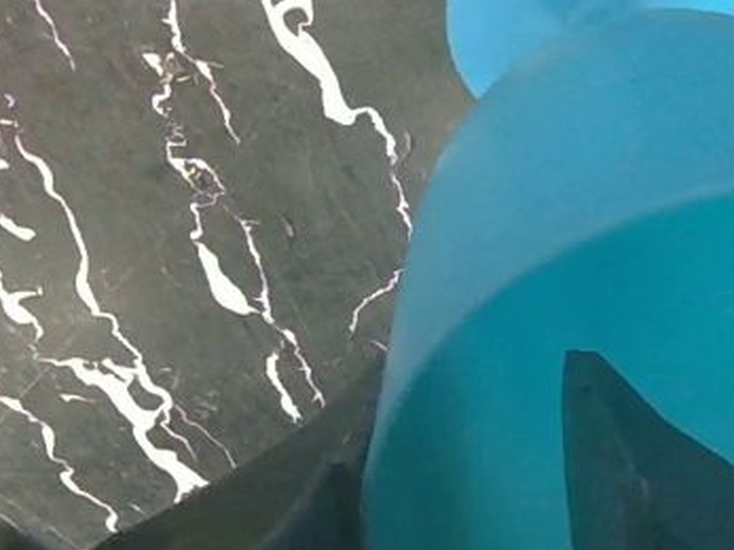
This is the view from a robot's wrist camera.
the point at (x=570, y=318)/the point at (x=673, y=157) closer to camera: the point at (x=673, y=157)
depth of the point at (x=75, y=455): 33.7 cm
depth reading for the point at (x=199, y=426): 32.3 cm
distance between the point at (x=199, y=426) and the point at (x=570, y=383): 21.7 cm
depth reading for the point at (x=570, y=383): 12.5 cm
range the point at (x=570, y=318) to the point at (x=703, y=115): 7.1 cm
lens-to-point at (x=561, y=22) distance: 23.2 cm
